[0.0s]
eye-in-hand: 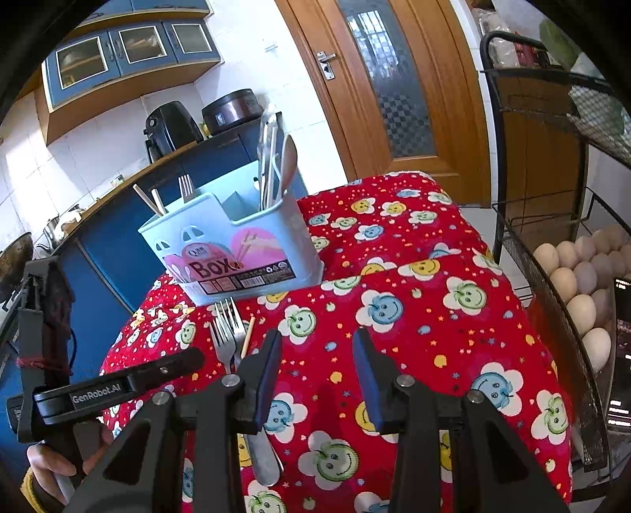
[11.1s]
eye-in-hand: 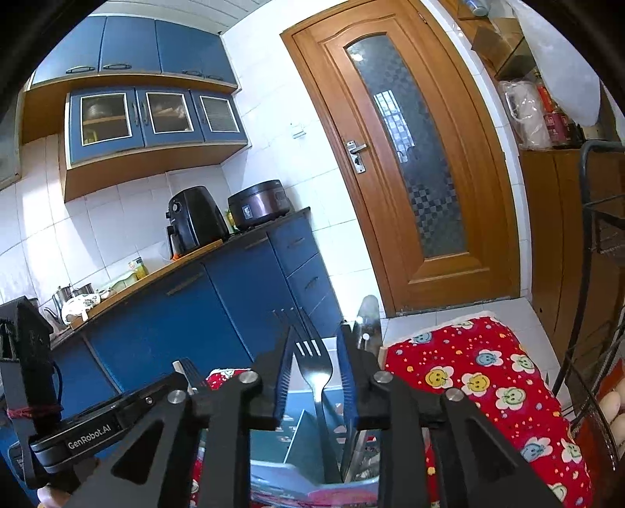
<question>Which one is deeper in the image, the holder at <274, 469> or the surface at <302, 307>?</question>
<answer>It would be the surface at <302, 307>.</answer>
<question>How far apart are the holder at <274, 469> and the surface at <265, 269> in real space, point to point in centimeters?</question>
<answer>Roughly 93.0cm in a straight line.</answer>
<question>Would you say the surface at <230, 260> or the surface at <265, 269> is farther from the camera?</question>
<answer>The surface at <265, 269> is deeper.</answer>
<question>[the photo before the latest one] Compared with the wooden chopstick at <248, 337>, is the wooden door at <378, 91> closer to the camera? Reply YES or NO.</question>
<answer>NO</answer>
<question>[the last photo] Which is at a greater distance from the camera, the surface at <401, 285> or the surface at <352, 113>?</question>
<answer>The surface at <401, 285> is farther.</answer>
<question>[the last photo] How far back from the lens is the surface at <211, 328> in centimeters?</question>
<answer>73.1cm, roughly.</answer>
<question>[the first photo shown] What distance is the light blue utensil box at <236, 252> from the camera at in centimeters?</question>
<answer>That's 22.8cm.</answer>
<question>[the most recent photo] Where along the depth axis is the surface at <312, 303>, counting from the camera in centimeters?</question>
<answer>Maybe 128.8cm.</answer>
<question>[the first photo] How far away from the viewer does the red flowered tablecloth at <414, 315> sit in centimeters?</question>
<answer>About 17.8cm.</answer>
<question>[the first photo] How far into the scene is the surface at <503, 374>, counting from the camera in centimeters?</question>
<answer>Close to 11.0cm.</answer>
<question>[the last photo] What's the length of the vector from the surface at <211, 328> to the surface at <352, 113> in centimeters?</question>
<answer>Roughly 118.6cm.</answer>
